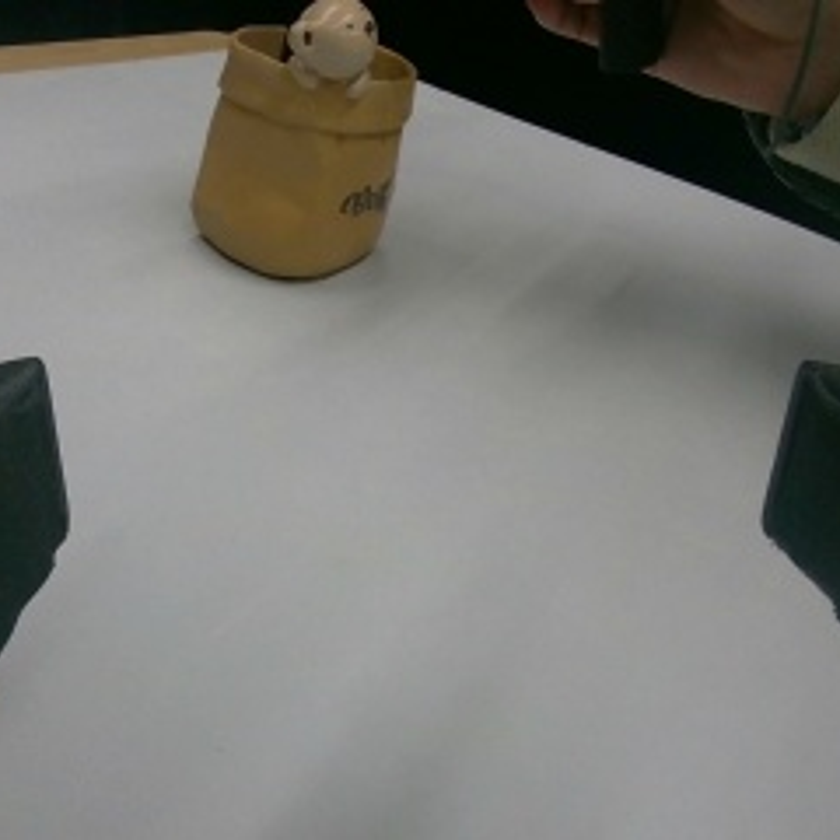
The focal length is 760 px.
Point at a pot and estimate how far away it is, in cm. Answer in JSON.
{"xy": [299, 166], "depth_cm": 27.9}
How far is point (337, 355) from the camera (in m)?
0.275
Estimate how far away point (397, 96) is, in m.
0.284
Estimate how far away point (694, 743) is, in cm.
18.0
